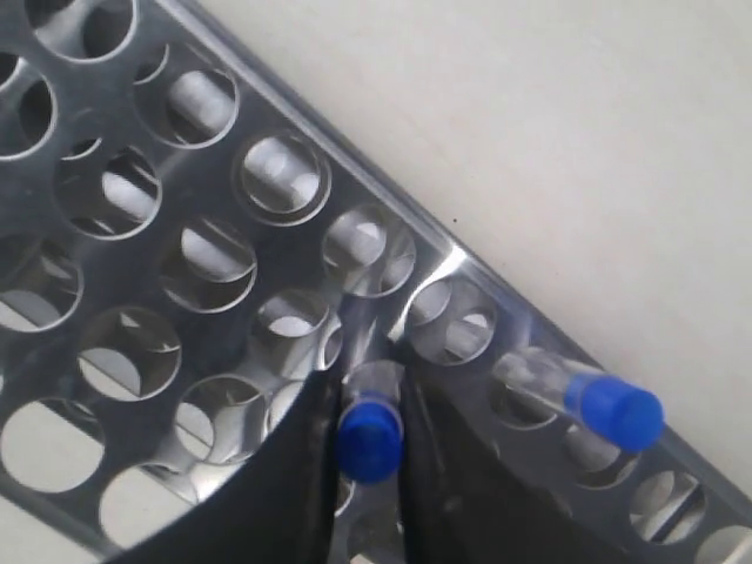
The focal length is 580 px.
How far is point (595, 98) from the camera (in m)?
0.229
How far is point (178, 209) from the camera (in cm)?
12.9
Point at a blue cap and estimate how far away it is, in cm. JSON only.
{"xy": [369, 435], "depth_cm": 9.5}
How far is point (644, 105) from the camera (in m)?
0.232
